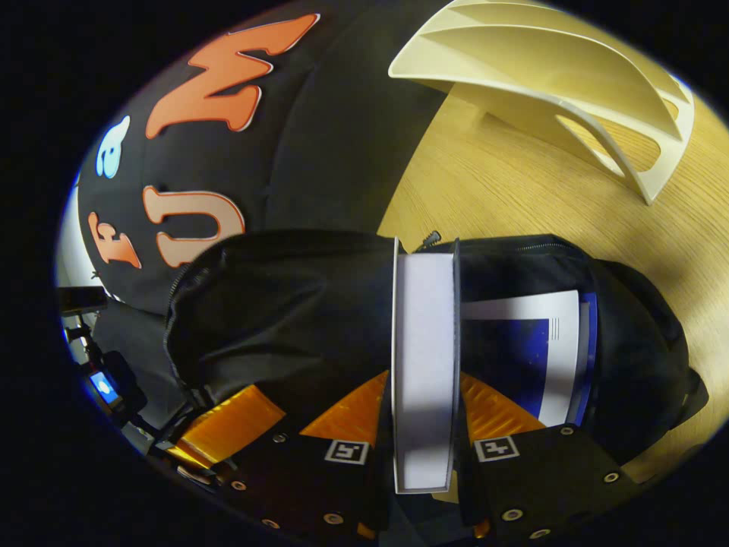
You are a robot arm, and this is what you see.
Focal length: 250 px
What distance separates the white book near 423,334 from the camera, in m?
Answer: 0.114m or so.
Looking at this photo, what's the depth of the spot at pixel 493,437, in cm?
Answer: Roughly 5.7cm from the viewpoint.
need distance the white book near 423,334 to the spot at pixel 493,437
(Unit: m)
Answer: Roughly 0.066m.
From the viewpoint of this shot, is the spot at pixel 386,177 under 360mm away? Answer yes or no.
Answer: No
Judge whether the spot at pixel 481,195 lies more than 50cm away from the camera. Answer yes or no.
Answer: No
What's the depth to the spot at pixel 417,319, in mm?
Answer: Estimated at 118mm.
